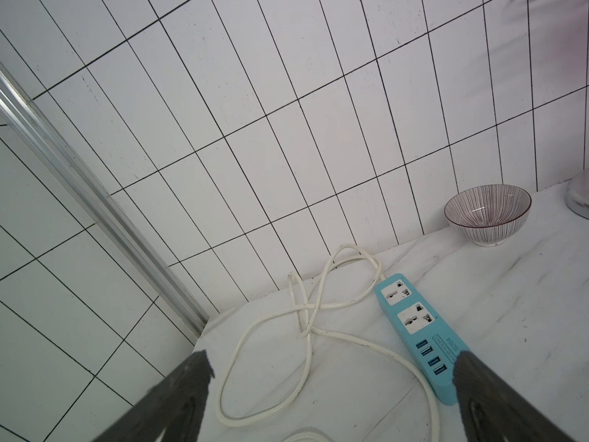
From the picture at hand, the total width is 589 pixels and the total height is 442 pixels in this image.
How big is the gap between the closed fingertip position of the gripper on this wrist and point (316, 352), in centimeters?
27.1

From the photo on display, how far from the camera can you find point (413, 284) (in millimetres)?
347

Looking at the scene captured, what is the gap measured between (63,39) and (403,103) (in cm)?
49.1

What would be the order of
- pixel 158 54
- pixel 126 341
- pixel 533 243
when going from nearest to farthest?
pixel 533 243 < pixel 158 54 < pixel 126 341

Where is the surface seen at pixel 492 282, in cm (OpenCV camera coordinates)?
(25.4, 7.4, 28.8)

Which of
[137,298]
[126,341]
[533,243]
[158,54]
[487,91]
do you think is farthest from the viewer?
[137,298]

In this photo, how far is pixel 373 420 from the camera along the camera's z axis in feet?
0.79

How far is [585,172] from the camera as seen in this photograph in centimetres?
34.2

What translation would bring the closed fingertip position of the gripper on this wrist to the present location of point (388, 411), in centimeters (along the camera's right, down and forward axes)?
(8.3, 12.8, 14.3)

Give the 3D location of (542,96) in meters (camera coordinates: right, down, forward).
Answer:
(0.375, -0.177, 0.330)

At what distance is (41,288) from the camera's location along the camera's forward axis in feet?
1.26

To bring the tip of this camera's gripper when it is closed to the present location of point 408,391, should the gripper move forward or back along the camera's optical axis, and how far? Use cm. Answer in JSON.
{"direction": "forward", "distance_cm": 14.8}

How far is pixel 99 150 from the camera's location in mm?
453

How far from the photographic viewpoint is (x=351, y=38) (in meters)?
0.34

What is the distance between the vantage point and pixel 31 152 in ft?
1.42

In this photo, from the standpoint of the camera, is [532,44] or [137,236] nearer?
[532,44]

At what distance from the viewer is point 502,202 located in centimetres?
34.7

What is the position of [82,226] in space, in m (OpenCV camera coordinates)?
(-0.345, 0.008, 0.458)

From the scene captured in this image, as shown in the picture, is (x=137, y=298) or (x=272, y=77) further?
(x=137, y=298)

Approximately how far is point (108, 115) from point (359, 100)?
39.1 cm

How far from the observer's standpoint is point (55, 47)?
15.60 inches

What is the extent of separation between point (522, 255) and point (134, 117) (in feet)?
1.97

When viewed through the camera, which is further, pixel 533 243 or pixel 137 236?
pixel 137 236

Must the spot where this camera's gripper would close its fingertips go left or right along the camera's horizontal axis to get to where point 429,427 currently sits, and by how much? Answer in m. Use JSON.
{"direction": "right", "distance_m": 0.111}

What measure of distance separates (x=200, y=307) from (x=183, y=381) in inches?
21.01

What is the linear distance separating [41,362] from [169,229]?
0.745 ft

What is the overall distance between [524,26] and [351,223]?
360mm
